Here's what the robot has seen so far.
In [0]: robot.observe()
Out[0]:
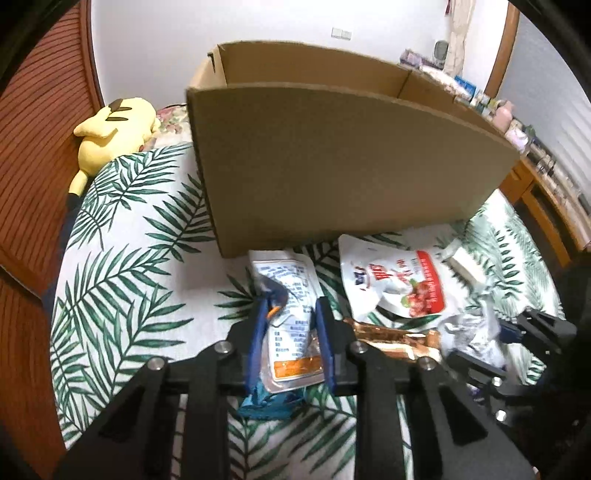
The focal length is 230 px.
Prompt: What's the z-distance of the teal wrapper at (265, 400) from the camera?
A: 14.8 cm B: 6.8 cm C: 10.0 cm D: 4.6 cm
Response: C

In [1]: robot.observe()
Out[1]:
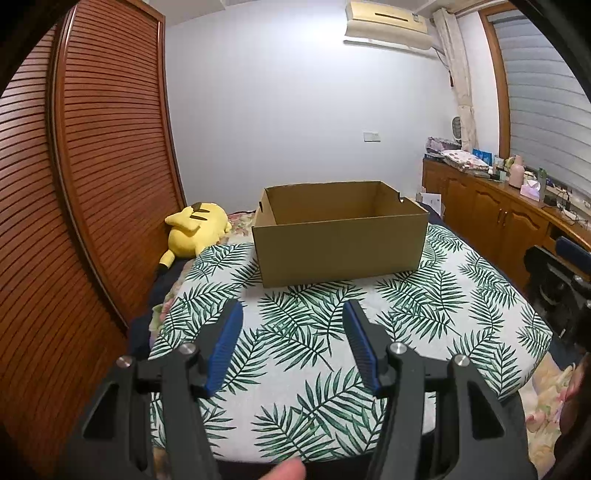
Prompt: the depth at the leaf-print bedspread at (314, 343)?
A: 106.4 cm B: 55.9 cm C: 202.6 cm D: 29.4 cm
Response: D

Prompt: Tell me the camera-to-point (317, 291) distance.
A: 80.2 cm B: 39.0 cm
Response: B

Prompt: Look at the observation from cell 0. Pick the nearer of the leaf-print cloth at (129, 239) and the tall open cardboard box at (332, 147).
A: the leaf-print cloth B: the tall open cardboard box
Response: B

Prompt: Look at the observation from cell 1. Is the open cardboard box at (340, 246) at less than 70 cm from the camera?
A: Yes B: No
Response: A

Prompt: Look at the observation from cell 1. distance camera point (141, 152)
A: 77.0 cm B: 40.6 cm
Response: A

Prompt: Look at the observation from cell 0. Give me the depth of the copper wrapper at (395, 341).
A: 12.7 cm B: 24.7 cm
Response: A

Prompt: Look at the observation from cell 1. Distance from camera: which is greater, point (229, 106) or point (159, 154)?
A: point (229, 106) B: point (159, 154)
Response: A

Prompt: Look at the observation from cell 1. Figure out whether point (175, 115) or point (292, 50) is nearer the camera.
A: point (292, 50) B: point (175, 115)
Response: A

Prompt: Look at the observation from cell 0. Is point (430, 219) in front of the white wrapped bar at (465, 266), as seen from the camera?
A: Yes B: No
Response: B

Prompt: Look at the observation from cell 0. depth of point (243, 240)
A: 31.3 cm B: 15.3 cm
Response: B

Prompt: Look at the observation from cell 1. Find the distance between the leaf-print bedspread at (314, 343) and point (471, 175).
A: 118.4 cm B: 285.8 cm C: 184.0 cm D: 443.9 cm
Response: C

